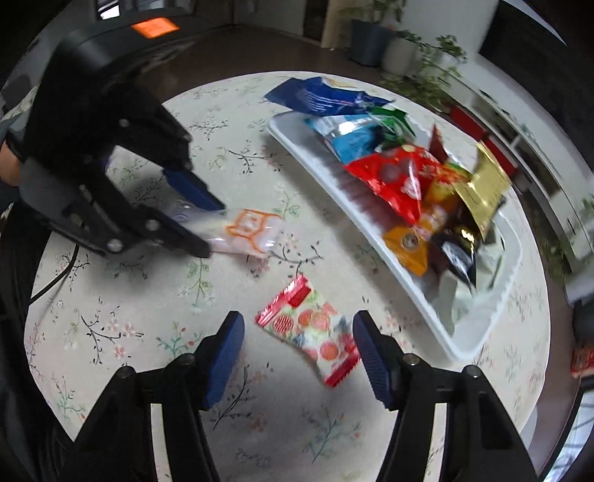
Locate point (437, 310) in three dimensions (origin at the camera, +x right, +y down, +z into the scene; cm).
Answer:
(10.0, 3.9, 13.9)

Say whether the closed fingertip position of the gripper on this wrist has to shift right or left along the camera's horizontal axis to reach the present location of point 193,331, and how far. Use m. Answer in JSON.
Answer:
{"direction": "left", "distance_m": 0.071}

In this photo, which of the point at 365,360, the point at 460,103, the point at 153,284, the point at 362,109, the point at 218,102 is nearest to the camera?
the point at 365,360

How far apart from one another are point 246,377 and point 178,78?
93.85 inches

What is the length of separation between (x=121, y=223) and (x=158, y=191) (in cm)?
9.4

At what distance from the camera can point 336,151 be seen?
18.8 centimetres

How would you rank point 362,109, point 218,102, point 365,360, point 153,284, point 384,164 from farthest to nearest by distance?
point 218,102 → point 362,109 → point 384,164 → point 153,284 → point 365,360

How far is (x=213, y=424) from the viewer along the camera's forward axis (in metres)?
0.11

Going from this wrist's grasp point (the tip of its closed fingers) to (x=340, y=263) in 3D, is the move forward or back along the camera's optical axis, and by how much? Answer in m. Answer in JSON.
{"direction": "forward", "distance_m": 0.040}

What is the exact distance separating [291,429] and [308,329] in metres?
0.07

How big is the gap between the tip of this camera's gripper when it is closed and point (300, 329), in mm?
15

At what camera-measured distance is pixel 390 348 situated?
0.280ft

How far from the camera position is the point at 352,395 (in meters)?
0.13

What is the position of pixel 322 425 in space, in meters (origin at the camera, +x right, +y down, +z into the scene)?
(0.016, 0.109, 0.118)

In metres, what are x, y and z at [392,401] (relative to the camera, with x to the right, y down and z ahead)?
(0.033, 0.051, 0.063)

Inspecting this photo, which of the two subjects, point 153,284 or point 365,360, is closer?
point 365,360

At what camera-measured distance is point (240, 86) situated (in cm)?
28.5

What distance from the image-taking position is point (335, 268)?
0.547ft

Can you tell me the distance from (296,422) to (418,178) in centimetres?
20.2

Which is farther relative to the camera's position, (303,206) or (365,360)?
(303,206)

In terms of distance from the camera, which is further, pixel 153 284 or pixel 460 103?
pixel 460 103

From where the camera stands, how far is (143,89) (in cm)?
9.8

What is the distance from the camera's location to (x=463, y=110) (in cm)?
120.3

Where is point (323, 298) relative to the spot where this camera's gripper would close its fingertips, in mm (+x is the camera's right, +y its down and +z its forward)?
(17, -8, 25)

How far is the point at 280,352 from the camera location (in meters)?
0.14

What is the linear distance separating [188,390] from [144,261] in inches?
5.12
